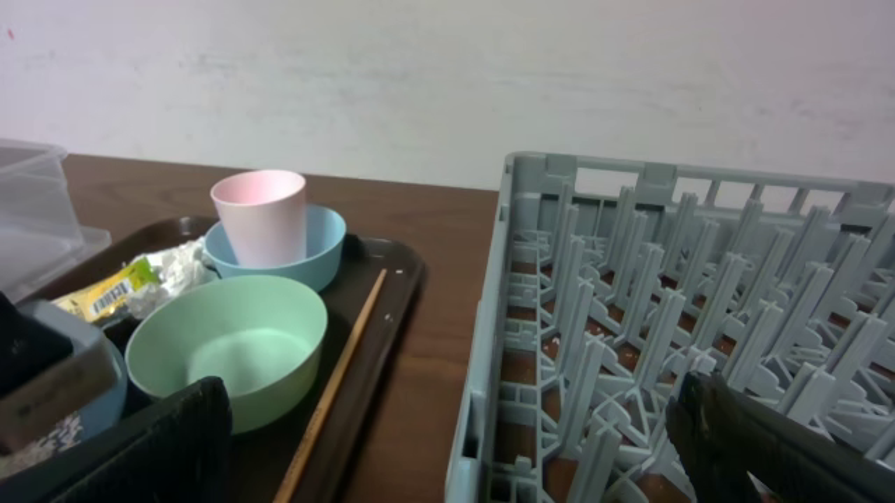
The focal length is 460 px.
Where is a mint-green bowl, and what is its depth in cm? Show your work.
Pixel: (238, 330)
Edges: (159, 310), (314, 378)
Size in pixels = sqrt((314 - 159)**2 + (378 - 310)**2) = 169 px
Actual size ~ 11.7 cm
Distance = focal length * actual size / size in pixels = 460 * 11.7 / 169 = 31.8 cm
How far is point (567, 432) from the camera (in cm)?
26.0
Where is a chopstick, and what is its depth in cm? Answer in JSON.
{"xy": [305, 446], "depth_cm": 26.5}
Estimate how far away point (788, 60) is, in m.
0.481
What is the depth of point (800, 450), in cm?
6.6
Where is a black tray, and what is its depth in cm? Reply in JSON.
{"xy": [262, 452], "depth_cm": 26.3}
